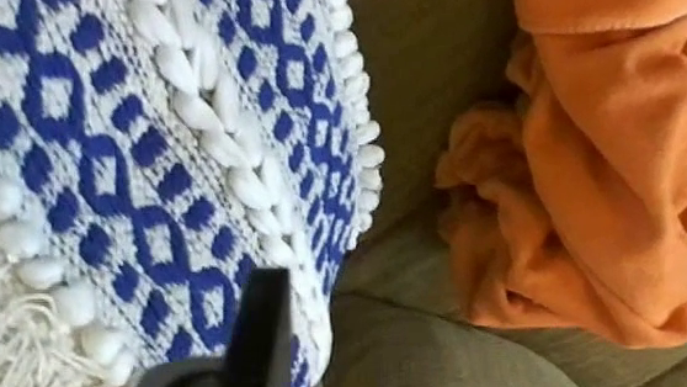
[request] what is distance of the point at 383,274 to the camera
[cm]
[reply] 85.2 cm.
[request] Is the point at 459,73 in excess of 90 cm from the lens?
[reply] no
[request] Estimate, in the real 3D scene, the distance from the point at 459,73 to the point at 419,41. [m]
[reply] approx 0.051 m
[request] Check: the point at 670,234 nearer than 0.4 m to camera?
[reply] no
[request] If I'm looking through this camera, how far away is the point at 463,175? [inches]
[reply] The depth is 28.8 in.
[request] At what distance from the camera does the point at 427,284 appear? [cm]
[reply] Maybe 89.4 cm.
